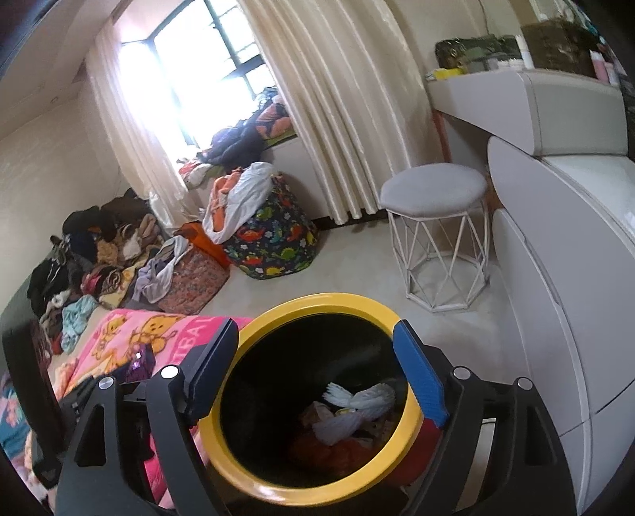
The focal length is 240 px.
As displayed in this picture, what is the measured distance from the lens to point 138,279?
4.160ft

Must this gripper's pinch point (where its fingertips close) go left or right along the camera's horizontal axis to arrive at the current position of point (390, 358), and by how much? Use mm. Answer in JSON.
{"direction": "right", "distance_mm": 92}

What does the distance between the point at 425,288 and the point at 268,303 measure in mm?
768

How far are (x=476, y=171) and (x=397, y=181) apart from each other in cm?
27.0

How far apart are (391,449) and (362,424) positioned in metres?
0.233

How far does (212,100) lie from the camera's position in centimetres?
184.0

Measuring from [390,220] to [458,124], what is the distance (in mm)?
705

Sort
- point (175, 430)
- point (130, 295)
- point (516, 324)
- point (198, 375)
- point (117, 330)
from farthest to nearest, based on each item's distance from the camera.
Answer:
point (130, 295)
point (117, 330)
point (516, 324)
point (198, 375)
point (175, 430)

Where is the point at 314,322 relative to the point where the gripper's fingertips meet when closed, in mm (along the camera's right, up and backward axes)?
(-4, -50, -203)

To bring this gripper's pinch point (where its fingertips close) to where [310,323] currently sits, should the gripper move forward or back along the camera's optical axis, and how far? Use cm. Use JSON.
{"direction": "forward", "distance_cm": 20.5}

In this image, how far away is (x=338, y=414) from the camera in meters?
0.368

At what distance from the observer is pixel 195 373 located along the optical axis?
0.076 meters

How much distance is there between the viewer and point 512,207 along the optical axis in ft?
1.278

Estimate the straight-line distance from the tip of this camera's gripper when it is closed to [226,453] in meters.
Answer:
0.205

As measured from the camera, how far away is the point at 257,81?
1.680m

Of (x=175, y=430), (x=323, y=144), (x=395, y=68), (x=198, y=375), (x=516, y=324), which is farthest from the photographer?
(x=323, y=144)

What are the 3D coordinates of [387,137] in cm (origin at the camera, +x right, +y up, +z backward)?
(34.6, 60.1, -105.1)

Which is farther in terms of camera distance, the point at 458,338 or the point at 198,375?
the point at 458,338

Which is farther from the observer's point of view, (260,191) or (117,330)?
(260,191)

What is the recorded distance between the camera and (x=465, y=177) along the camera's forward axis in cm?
59.2

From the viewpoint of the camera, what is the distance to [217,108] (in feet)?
6.174

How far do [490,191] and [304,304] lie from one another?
24.81 inches

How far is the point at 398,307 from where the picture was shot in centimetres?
90.8

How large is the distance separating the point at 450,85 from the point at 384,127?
0.499 m

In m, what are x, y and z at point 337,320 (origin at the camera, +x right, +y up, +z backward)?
(0.028, -0.081, -0.319)

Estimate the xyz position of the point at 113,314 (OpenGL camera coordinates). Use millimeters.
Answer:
(-844, -228, -731)
